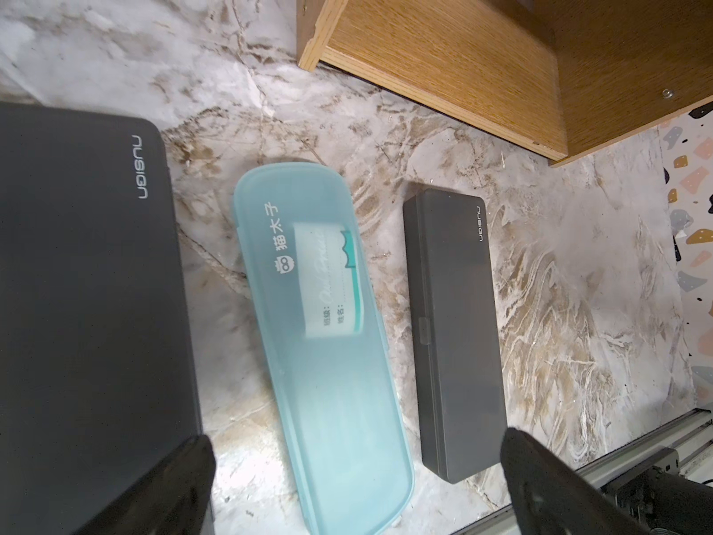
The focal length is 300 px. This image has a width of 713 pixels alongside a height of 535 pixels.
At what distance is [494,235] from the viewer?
0.948 ft

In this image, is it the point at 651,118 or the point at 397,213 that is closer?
the point at 397,213

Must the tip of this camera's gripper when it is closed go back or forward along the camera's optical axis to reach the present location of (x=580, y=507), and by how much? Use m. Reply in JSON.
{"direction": "back", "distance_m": 0.033}

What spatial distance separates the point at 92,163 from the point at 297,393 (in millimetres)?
135

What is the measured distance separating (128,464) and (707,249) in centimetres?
87.0

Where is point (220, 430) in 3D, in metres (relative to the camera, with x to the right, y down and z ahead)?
(-0.072, 0.082, 0.158)

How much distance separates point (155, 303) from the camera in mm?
131

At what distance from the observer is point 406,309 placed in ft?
0.750

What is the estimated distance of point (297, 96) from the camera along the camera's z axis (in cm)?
20.6

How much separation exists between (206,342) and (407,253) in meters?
0.148

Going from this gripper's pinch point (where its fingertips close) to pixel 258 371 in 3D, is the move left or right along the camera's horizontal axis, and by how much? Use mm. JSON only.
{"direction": "left", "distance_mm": 57}

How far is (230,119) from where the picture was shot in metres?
0.182

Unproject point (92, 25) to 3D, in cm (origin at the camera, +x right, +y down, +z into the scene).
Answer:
(-13.3, -11.4, 15.6)

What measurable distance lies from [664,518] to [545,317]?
0.942 ft

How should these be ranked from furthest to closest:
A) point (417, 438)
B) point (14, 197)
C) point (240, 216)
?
point (417, 438), point (240, 216), point (14, 197)

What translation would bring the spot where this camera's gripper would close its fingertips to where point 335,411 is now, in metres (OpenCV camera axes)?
(-0.013, 0.025, 0.079)

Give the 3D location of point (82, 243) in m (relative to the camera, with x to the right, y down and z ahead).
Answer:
(-0.110, -0.009, 0.121)

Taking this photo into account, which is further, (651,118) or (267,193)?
(651,118)

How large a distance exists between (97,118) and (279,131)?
93mm

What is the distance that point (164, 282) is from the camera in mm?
134

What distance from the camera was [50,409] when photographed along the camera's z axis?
4.30 inches

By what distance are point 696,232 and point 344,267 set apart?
0.759 m

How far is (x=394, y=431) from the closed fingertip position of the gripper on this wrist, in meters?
0.110

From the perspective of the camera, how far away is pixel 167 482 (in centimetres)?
7.2

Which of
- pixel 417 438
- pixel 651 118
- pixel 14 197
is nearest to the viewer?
pixel 14 197

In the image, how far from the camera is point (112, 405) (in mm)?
118

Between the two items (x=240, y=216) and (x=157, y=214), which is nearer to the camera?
(x=157, y=214)
